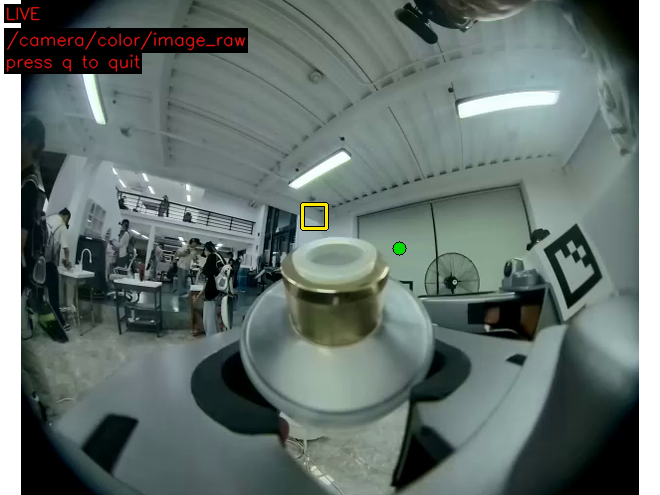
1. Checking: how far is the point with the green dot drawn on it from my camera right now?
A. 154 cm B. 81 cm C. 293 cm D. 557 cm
C
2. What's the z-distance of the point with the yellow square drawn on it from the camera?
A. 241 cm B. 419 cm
B
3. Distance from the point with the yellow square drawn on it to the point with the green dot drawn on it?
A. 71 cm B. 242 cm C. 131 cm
B
